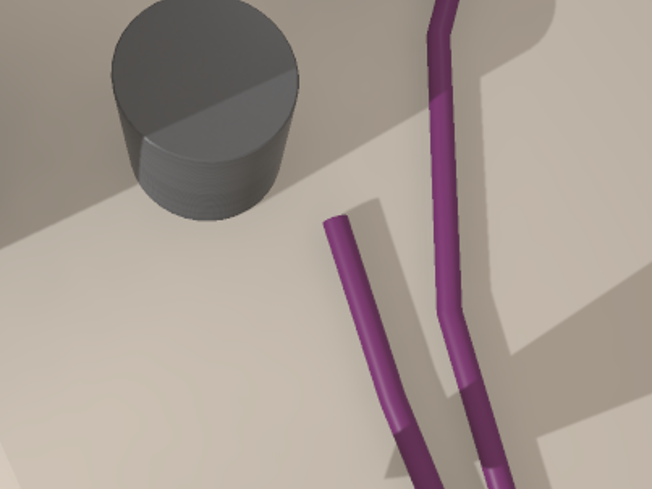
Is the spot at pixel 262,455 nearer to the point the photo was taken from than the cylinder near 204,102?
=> no
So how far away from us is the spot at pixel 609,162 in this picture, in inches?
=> Roughly 7.7 inches.
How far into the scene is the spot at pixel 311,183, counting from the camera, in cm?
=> 18.5 centimetres.
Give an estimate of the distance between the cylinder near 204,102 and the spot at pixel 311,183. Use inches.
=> It's about 1.7 inches.
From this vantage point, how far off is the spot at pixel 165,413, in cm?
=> 17.0 centimetres or so.
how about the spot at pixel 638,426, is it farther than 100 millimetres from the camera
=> yes
